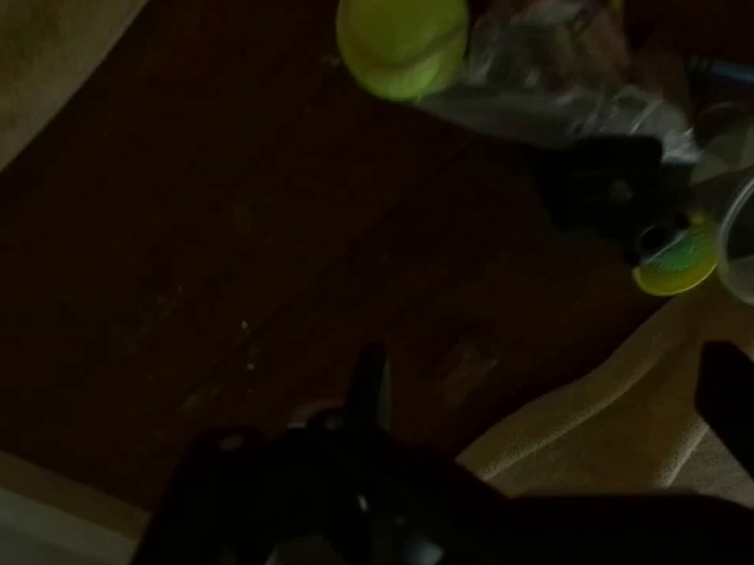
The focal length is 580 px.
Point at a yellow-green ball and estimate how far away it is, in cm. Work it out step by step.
Position in the image: (404, 47)
Endpoints: (338, 51), (465, 51)
Size in pixels = 465 - 338 = 127 px
Actual size ≈ 6.0 cm
Depth = focal length * actual size / size in pixels = 580 * 6.0 / 127 = 27.4 cm
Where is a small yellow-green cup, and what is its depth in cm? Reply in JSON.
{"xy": [675, 271], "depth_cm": 38.2}
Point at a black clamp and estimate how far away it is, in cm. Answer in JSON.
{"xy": [601, 184], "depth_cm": 29.5}
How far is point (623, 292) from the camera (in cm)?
43.3
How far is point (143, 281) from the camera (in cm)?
38.7
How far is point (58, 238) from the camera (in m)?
0.366
